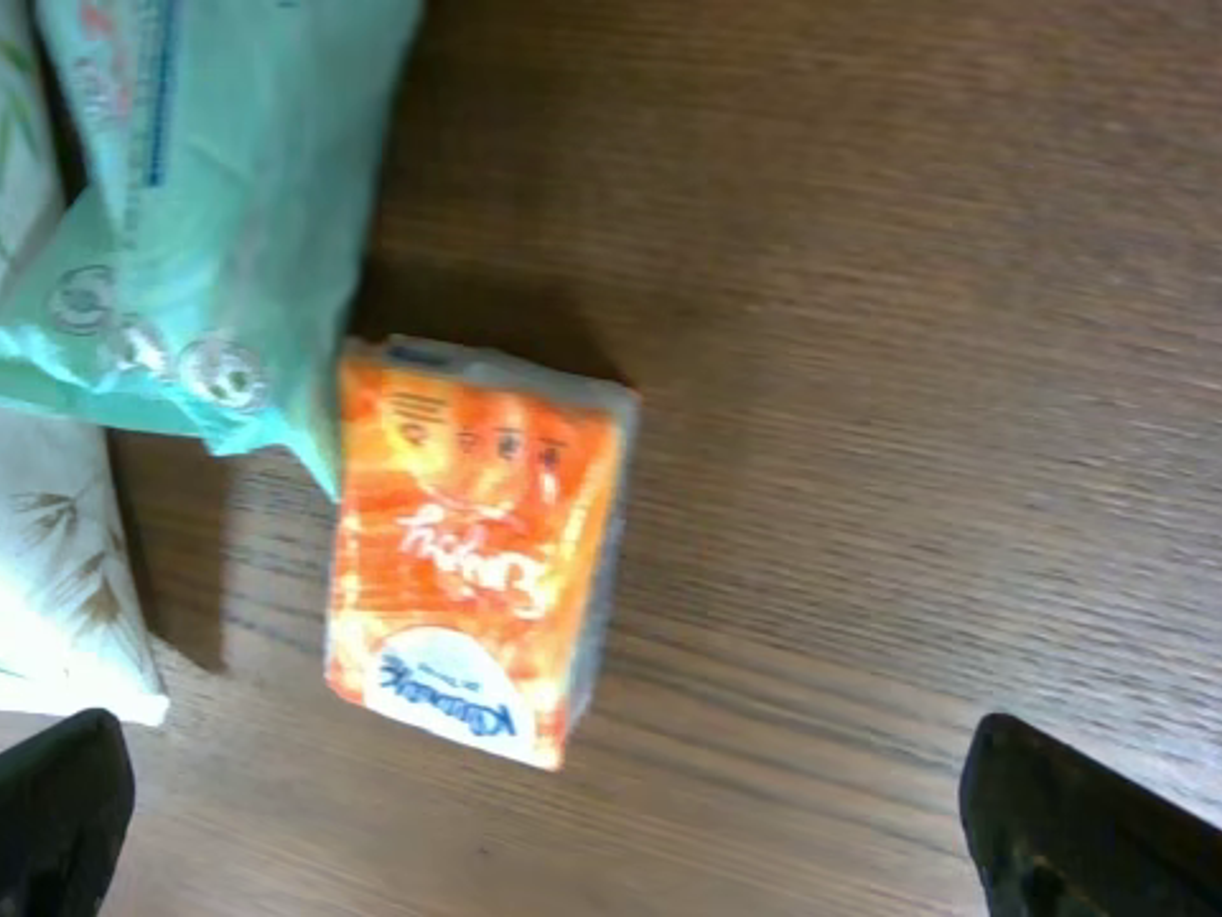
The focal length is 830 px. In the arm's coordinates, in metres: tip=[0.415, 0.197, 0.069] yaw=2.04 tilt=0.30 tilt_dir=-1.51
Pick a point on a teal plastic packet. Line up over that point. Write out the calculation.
Teal plastic packet: pixel (174, 309)
Spot straight below the gripper: (643, 522)
Gap right in the picture ≈ -0.069 m
Gap up in the picture ≈ 0.045 m
Picture right, in the arm's axes = (cos(yaw), sin(yaw)) = (cos(2.04), sin(2.04)) = (-0.452, 0.892)
Picture up, in the arm's axes = (-sin(yaw), cos(yaw)) = (-0.892, -0.452)
Move = gap right * picture right + gap up * picture up = -0.069 * (-0.452, 0.892) + 0.045 * (-0.892, -0.452) = (-0.009, -0.082) m
New position = tip + move = (0.415, 0.197) + (-0.009, -0.082) = (0.406, 0.115) m
Distance to move = sqrt((-0.009)^2 + (-0.082)^2) = 0.082 m
Lined up before the move (within 0.02 m)? 0.082 >= 0.02, so no
